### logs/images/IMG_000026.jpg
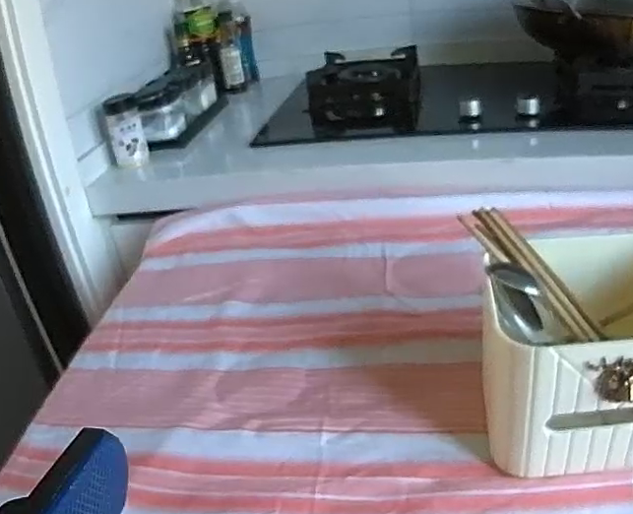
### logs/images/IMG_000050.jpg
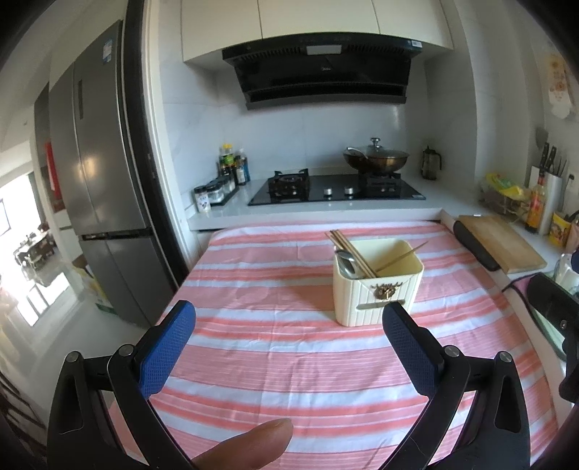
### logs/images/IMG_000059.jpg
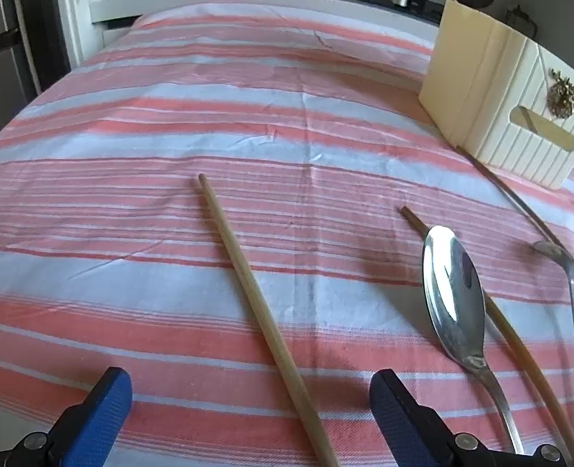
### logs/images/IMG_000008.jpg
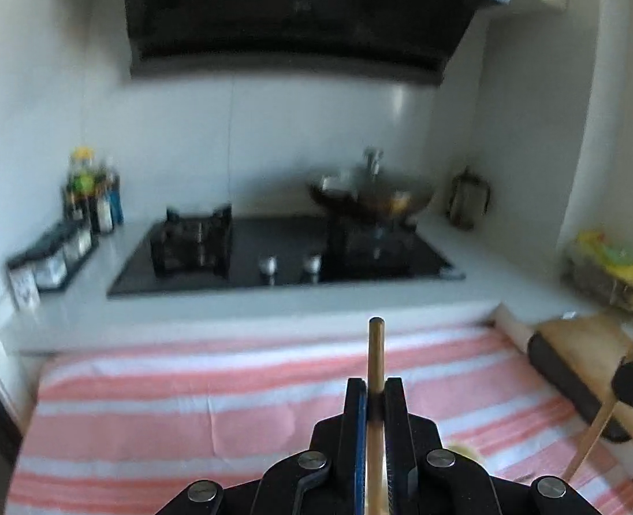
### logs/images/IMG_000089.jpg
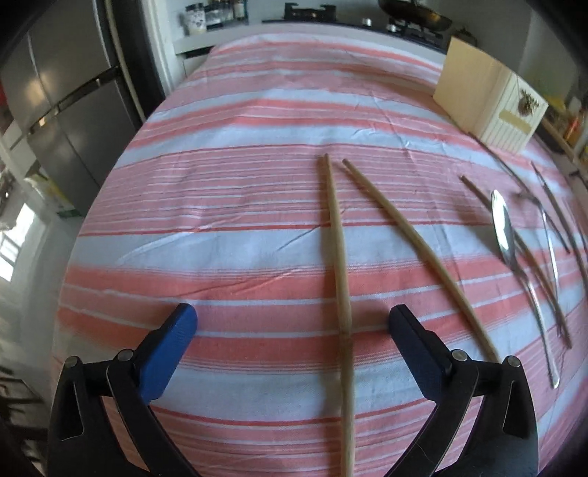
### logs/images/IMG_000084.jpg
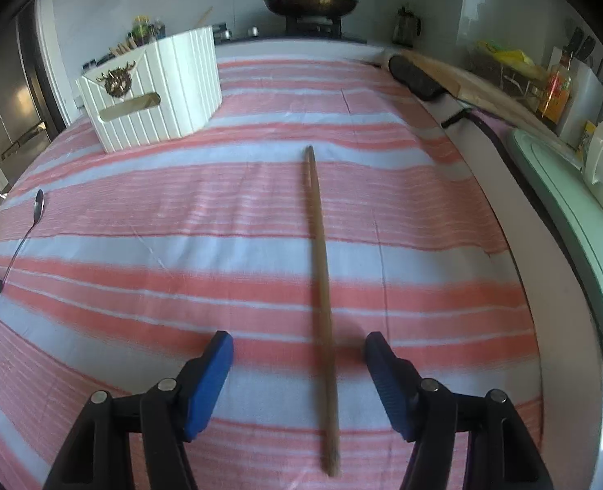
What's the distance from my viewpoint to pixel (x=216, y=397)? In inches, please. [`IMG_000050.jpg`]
11.6 inches, roughly.
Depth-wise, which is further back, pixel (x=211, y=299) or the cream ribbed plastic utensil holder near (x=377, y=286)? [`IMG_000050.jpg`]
The farther one is pixel (x=211, y=299).
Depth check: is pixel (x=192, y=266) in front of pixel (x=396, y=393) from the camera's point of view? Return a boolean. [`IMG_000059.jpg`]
false
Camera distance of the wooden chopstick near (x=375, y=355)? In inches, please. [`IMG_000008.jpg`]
It's 5.2 inches away.
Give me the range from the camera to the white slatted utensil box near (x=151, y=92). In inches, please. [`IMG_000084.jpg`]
Roughly 7.7 inches.
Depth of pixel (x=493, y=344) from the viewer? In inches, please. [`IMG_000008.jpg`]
Pixel (x=493, y=344) sits about 23.8 inches away.
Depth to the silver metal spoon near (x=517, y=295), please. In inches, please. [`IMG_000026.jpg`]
It's roughly 16.1 inches from the lens.
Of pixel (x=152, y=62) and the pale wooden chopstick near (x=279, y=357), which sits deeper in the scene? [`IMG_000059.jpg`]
Pixel (x=152, y=62) is further.
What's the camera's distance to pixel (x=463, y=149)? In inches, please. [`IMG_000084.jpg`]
Depth: 8.1 inches.
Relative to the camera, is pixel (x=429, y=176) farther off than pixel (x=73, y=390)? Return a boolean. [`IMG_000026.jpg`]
true
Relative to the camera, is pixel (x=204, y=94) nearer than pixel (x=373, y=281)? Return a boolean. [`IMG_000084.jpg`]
false
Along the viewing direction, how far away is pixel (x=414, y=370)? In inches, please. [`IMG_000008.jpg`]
Maybe 21.4 inches.
